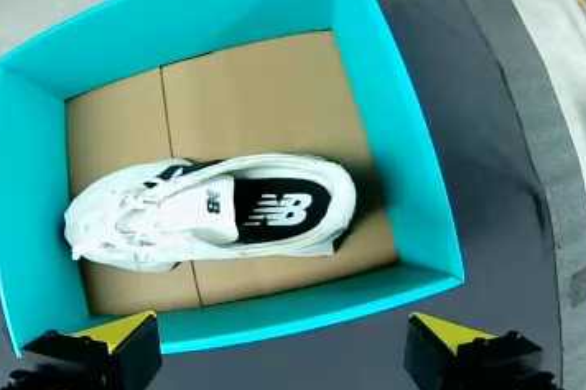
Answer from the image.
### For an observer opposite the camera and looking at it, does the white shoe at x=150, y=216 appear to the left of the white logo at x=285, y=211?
No

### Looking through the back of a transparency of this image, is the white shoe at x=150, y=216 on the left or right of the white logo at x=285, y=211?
Right

